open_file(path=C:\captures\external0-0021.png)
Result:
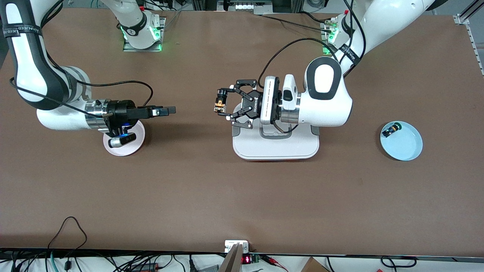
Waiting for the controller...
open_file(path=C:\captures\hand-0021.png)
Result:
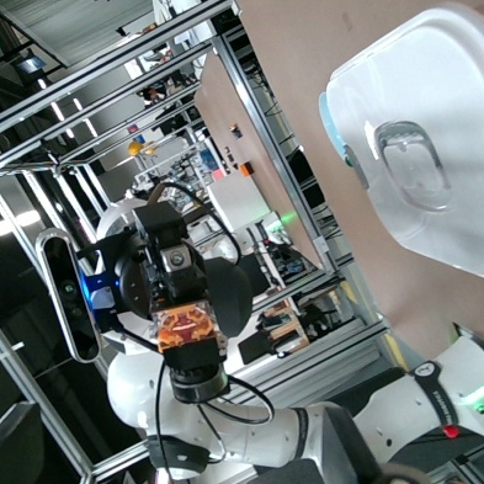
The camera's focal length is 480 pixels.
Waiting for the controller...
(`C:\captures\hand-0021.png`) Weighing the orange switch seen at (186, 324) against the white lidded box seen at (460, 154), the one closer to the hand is the orange switch.
